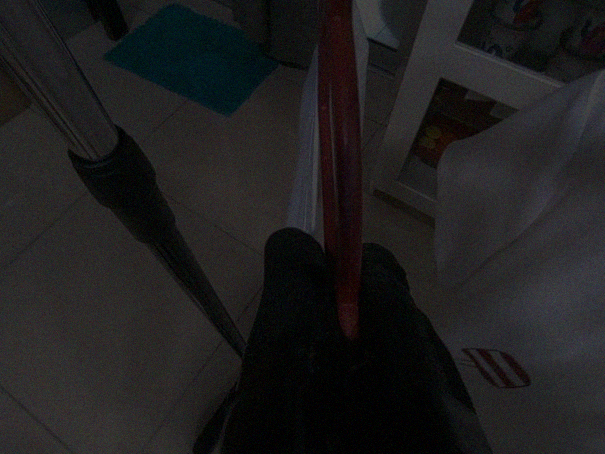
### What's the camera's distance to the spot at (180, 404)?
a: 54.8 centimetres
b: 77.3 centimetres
b: 77.3 centimetres

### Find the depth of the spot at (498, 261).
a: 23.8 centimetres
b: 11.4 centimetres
a: 23.8 centimetres

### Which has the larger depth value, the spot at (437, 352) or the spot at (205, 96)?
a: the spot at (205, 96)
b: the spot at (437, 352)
a: the spot at (205, 96)

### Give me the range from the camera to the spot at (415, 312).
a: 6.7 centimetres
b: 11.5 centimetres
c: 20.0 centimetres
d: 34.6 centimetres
a: 6.7 centimetres

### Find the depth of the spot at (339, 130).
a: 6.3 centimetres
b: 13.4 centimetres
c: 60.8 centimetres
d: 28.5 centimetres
a: 6.3 centimetres

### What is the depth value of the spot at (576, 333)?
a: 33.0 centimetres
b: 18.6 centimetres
b: 18.6 centimetres

